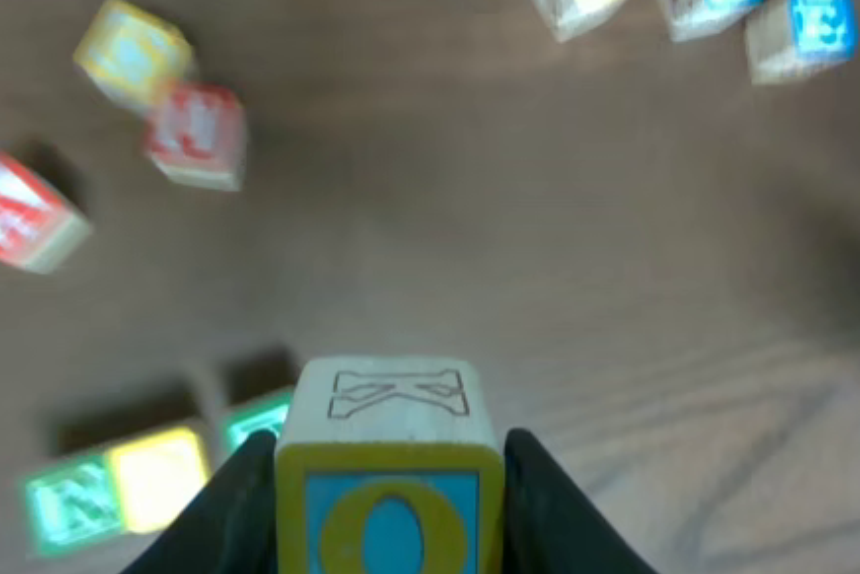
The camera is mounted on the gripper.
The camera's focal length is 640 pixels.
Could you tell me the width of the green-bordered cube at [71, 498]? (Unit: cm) Roughly 2.9 centimeters.
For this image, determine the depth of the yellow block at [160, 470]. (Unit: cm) The yellow block at [160, 470] sits about 22.6 centimeters away.
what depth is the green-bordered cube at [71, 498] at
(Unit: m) About 0.221 meters.
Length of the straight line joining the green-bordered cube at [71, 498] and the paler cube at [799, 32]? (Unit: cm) 35.4 centimeters
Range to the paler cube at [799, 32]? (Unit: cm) It's roughly 28.6 centimeters from the lens.
